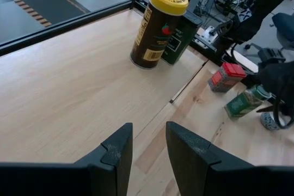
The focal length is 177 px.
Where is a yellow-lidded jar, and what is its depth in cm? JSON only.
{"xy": [157, 31], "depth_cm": 23.9}
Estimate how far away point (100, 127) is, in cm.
20.8
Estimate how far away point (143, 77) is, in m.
0.28
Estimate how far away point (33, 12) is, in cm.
166.9
